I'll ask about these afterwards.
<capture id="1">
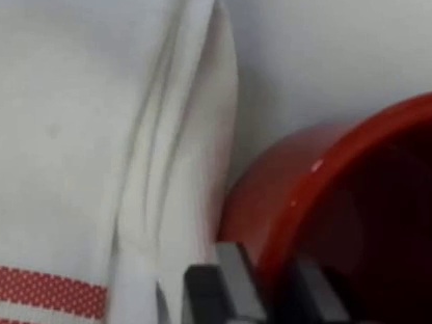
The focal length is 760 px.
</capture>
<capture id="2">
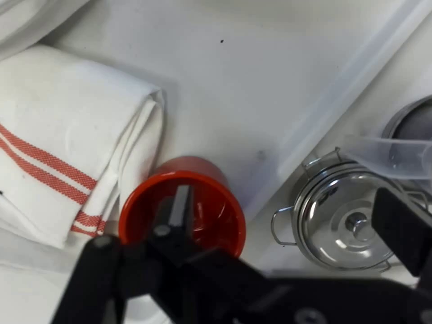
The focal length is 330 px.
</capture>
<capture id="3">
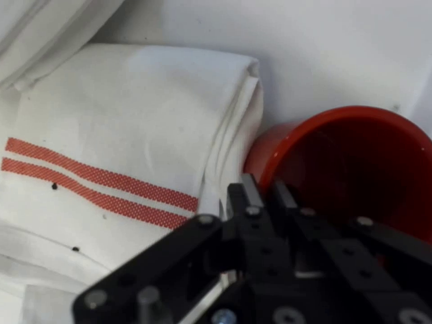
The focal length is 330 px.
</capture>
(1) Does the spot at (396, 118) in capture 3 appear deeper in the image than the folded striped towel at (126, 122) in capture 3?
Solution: no
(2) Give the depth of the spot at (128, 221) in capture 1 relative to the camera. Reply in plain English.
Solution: Depth: 20.8 cm.
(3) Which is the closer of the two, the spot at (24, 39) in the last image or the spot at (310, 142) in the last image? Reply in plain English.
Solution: The spot at (24, 39) in the last image is nearer the lens.
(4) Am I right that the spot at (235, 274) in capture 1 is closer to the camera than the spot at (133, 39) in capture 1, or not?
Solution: yes
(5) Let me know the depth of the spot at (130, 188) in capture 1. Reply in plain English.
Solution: Close to 20.8 cm.
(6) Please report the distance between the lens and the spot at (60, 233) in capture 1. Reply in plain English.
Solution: About 20.6 cm from the camera.
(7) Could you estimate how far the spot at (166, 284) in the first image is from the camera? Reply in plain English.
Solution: 20.9 cm from the camera.
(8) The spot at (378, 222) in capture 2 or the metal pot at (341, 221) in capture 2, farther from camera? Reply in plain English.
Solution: The metal pot at (341, 221) in capture 2 is further away.
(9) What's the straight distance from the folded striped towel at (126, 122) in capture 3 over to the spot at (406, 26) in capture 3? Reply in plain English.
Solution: Estimated: 19.9 cm.
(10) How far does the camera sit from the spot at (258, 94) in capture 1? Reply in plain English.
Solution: It's roughly 23.5 cm from the lens.
